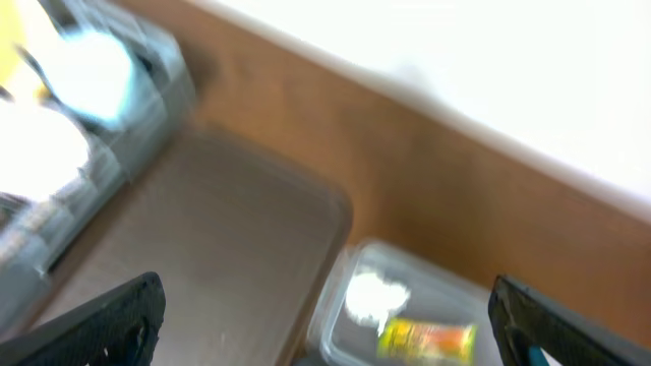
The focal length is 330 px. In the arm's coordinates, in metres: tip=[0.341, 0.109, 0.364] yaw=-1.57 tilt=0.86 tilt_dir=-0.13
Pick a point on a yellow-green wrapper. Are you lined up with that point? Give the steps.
Yellow-green wrapper: at (414, 341)
Going straight down, the gripper lands at: (277, 322)
Error right in the image ~ 0.179 m
Error up in the image ~ -0.020 m
Image right, in the arm's axes = (cos(yaw), sin(yaw)) = (cos(-1.57), sin(-1.57)) = (0.001, -1.000)
Image up, in the arm's axes = (-sin(yaw), cos(yaw)) = (1.000, 0.001)
Move = error right * image right + error up * image up = 0.179 * (0.001, -1.000) + (-0.020) * (1.000, 0.001) = (-0.020, -0.179) m
Target = tip + move = (0.341, 0.109) + (-0.020, -0.179) = (0.321, -0.070) m
Distance to move = sqrt((-0.020)**2 + (-0.179)**2) = 0.180 m
Lined up (within 0.02 m)? 0.180 >= 0.02, so no
